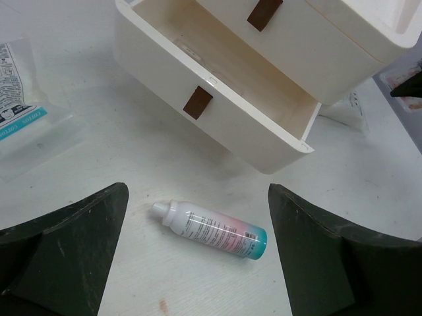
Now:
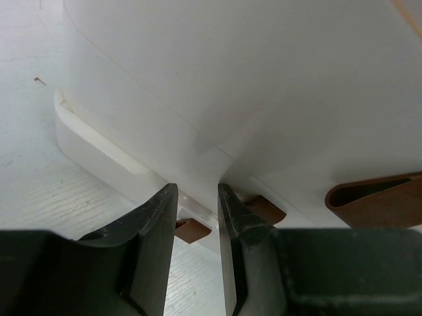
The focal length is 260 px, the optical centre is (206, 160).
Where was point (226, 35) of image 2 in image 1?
out of view
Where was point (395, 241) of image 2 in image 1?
on the gripper
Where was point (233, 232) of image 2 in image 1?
on the gripper
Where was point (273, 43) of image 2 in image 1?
out of view
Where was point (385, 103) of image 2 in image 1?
out of view
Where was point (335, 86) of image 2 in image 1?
out of view
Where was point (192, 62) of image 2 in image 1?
out of view
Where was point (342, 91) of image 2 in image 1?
out of view
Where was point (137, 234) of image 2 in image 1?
on the gripper
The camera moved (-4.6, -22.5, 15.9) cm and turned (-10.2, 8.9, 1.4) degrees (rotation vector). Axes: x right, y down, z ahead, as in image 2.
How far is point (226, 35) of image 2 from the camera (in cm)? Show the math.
Same point in image 1: out of view, so can't triangulate
Depth by eye ≈ 8.2 cm
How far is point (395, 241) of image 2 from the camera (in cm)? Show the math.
Same point in image 1: it moves with the camera, so can't triangulate
Depth by eye ≈ 3.3 cm
